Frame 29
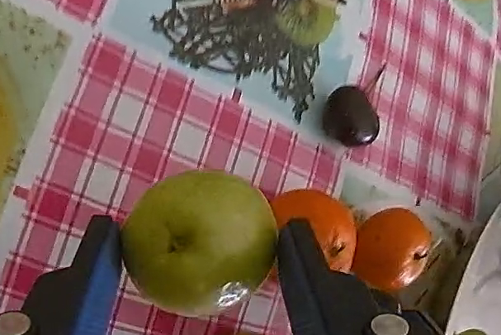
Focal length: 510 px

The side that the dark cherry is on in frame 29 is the right.
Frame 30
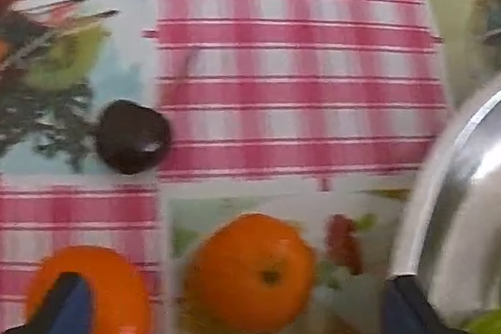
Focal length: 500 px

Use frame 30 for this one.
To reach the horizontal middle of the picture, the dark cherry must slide right.
